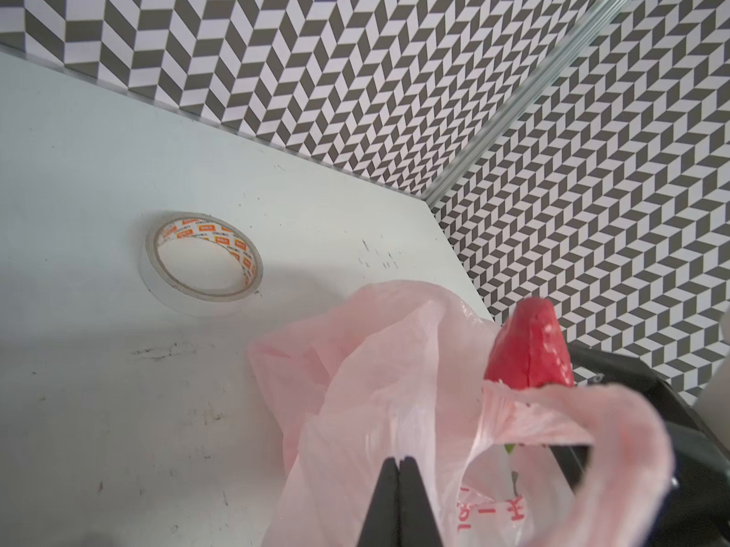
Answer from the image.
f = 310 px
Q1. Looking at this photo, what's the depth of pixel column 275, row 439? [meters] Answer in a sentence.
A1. It's roughly 0.250 meters from the lens.

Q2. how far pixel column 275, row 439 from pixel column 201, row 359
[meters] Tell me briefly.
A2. approx 0.086 meters

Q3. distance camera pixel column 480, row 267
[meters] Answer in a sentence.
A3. It's roughly 0.729 meters from the lens.

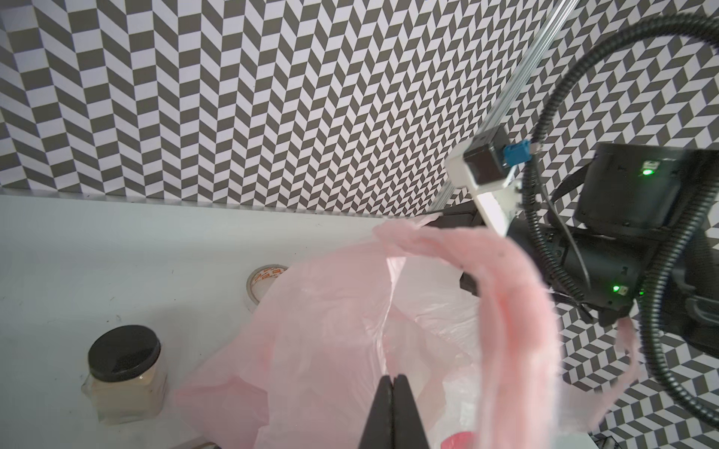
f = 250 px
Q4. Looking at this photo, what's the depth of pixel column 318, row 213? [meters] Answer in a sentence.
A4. It's roughly 0.667 meters from the lens.

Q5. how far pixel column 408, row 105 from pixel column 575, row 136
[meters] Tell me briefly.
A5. approx 0.395 meters

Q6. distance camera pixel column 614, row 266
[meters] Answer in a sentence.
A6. It's roughly 0.189 meters from the lens.

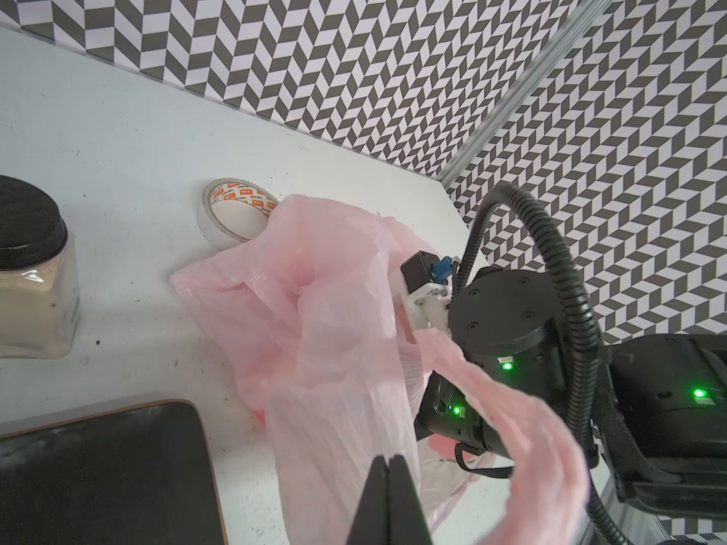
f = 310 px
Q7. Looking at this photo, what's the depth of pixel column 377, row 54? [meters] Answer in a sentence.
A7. It's roughly 0.517 meters from the lens.

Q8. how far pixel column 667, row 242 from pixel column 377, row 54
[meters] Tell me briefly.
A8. approx 0.583 meters

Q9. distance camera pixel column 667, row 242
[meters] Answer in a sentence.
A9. It's roughly 0.522 meters from the lens.

